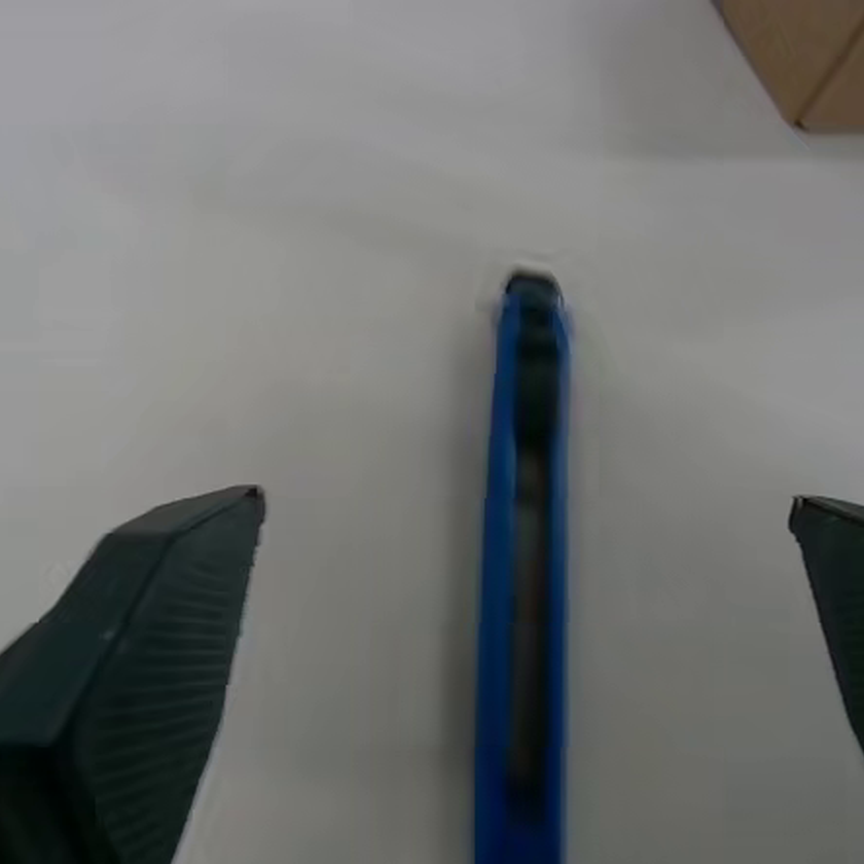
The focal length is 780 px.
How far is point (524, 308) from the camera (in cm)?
16.0
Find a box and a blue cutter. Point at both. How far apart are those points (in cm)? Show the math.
Box: at (839, 82), depth ≈ 22.0 cm
Blue cutter: at (520, 744), depth ≈ 11.6 cm
Offset in the image plane ≈ 18.2 cm
Depth offset = 22.0 − 11.6 = 10.4 cm
Distance = √(offset in the image plane² + depth offset²) = √(18.2² + 10.4²) = 21.0 cm
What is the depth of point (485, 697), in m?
0.120
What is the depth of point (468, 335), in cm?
16.3
